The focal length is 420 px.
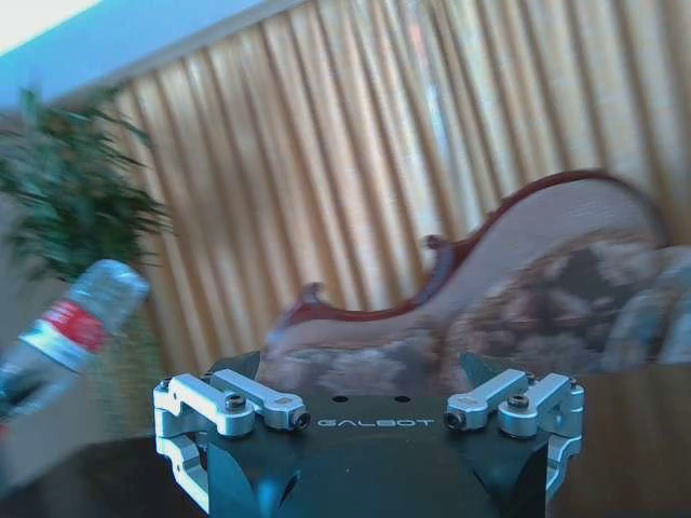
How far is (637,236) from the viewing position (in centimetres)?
134.4

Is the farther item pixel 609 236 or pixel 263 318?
pixel 263 318

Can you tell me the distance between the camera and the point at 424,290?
178.3cm

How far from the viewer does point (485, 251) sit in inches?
65.98

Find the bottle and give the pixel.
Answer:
(65, 324)

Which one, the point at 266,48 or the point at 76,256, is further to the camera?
the point at 266,48

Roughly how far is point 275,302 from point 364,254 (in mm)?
638

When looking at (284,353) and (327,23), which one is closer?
(284,353)

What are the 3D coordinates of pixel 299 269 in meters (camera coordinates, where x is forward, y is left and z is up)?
(2.507, 0.243, -0.045)

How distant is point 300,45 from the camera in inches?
91.48

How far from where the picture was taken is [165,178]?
2637 millimetres

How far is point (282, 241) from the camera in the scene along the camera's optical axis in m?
2.510

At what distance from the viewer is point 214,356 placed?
2672mm

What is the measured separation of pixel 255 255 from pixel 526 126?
165.0 centimetres

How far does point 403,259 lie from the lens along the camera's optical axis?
2.323 m

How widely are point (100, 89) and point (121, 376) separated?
171.4 cm

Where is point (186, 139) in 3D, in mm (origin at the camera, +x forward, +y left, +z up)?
(2572, 943, 746)

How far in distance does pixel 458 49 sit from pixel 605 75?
0.702 meters
